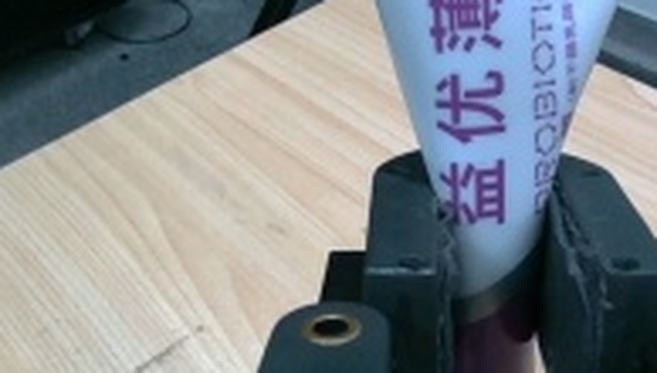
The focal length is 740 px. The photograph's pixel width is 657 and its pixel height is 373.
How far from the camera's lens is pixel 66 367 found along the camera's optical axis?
0.296 metres

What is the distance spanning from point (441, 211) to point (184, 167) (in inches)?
11.79

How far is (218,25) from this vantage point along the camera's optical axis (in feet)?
5.390

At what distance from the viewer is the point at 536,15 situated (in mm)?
76

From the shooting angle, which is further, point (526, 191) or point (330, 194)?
point (330, 194)

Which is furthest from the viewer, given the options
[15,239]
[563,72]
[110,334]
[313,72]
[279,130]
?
[313,72]

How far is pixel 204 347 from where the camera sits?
29.6cm

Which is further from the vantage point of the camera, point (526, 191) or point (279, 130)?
point (279, 130)

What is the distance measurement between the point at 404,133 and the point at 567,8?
306 millimetres

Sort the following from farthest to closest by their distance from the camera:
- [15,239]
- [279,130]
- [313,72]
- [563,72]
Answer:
[313,72], [279,130], [15,239], [563,72]

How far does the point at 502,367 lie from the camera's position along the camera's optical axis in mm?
93

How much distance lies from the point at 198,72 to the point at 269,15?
3.439ft

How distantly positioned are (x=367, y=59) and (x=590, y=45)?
1.180 feet

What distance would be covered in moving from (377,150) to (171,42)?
1312mm

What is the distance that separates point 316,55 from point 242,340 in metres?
0.199

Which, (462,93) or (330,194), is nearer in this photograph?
(462,93)

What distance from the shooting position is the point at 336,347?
0.069m

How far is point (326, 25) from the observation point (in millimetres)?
463

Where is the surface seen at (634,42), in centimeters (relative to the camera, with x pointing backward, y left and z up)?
(-143.2, -62.6, 29.5)

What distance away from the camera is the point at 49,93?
150.1cm

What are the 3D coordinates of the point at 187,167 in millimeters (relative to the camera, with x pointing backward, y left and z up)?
(-375, 68, 9)

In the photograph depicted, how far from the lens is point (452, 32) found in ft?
0.255

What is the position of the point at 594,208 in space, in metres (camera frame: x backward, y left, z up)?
(-0.084, -0.032, -0.003)
